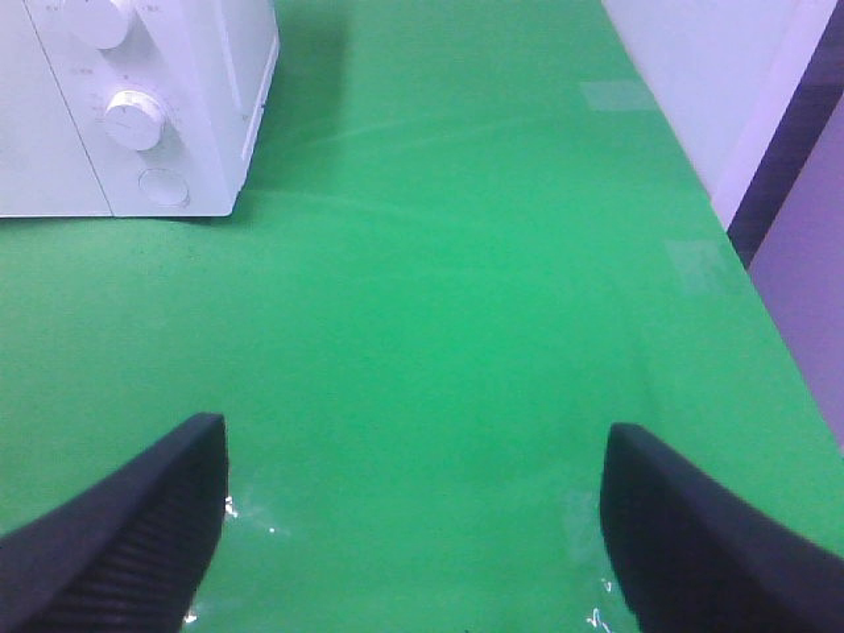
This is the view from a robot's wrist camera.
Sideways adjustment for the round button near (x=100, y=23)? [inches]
Around 7.1 inches to the left.
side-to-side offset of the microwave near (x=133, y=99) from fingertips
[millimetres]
Probably 180 millimetres to the left.
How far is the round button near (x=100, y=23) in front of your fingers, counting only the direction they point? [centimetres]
Around 32.2 centimetres forward.
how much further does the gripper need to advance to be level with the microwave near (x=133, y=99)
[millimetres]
Roughly 352 millimetres ahead of the tips.
